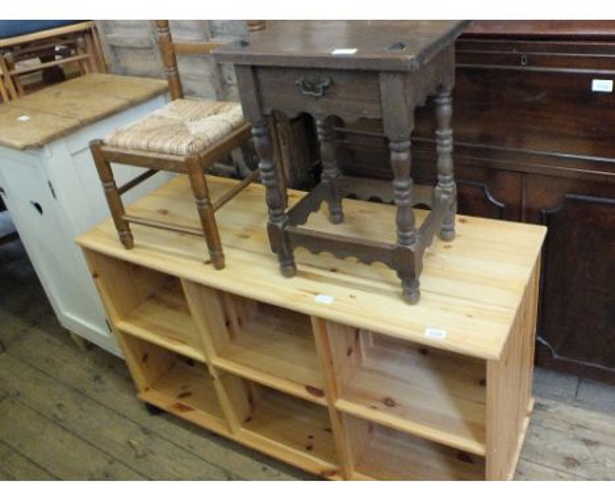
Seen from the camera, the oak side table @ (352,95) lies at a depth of 85.1 in.
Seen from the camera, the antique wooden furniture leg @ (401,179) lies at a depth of 87.5 in.
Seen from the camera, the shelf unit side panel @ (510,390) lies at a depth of 100.4 in.
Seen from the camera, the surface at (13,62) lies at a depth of 126.5 in.
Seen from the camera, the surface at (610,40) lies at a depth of 92.6 in.
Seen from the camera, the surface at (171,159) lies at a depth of 100.4 in.
